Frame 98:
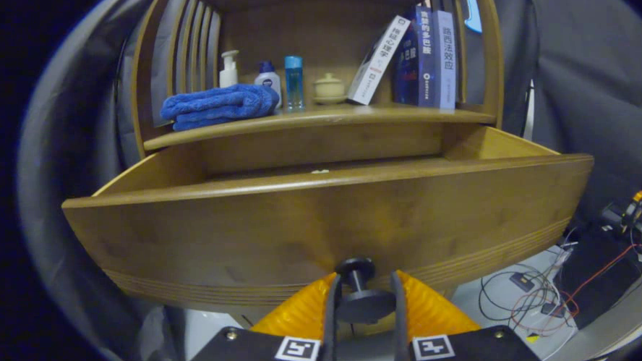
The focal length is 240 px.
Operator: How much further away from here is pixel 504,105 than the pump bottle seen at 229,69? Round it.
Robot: It's 19 centimeters farther away.
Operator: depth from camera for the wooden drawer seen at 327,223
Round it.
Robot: Roughly 13 centimeters.
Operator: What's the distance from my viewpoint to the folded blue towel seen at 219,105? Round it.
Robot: About 31 centimeters.
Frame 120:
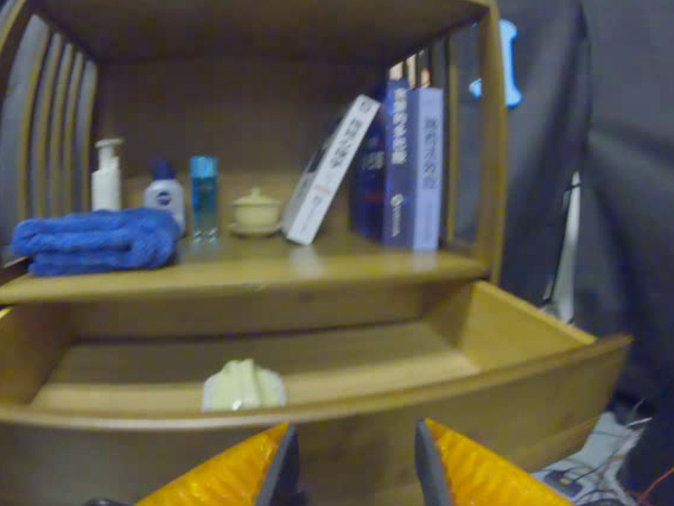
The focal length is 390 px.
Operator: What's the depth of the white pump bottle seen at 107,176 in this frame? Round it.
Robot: Roughly 52 centimeters from the viewpoint.
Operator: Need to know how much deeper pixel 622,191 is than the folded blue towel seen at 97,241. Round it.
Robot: by 52 centimeters
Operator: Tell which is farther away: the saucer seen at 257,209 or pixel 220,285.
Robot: The saucer seen at 257,209 is more distant.
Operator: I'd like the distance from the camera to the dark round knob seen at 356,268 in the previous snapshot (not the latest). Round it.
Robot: Roughly 14 centimeters from the viewpoint.
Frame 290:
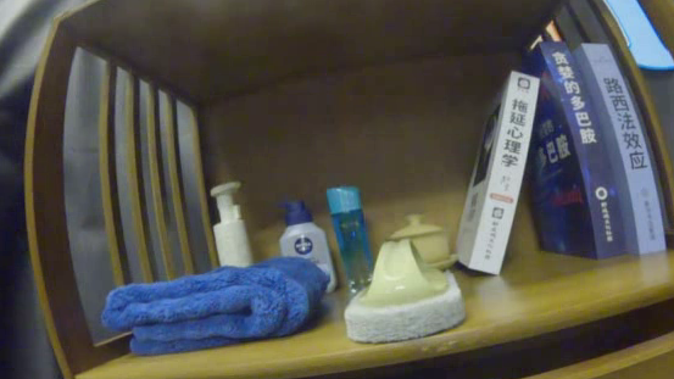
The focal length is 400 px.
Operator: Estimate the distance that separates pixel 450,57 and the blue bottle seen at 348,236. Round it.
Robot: I'd say 36 centimeters.
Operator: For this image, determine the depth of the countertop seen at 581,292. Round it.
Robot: The countertop seen at 581,292 sits about 22 centimeters away.
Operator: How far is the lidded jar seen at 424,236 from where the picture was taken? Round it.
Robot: That's 44 centimeters.
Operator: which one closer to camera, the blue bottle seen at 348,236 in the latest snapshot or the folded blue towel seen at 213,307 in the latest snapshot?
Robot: Pretty sure it's the folded blue towel.
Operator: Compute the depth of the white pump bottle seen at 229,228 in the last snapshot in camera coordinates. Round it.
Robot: Maybe 51 centimeters.
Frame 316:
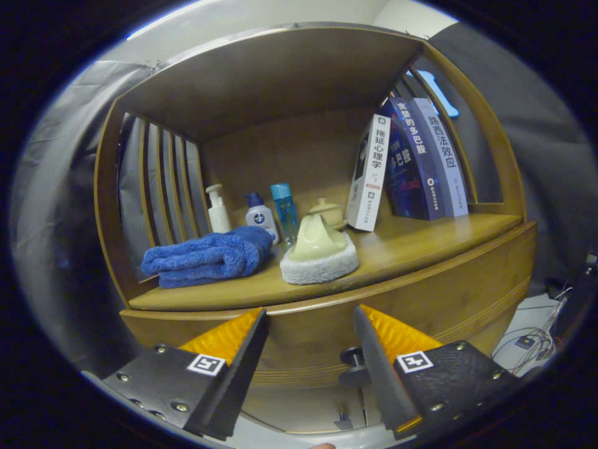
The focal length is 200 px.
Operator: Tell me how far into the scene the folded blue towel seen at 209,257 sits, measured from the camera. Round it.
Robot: Somewhere near 21 centimeters.
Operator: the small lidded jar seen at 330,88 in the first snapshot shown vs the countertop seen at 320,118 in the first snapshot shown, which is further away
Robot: My answer is the small lidded jar.
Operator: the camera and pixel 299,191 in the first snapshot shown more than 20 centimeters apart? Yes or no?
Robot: No.
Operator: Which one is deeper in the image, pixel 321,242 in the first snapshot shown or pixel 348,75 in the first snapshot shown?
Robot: The more distant is pixel 348,75 in the first snapshot shown.
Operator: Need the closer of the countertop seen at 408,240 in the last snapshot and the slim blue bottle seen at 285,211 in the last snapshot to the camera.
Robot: That would be the countertop.
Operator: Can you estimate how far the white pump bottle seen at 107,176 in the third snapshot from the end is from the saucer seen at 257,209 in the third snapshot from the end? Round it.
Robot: My estimate is 25 centimeters.
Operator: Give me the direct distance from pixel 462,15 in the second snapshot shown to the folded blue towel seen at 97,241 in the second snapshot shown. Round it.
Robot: Close to 53 centimeters.
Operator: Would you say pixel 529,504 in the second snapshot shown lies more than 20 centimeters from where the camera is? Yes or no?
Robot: No.
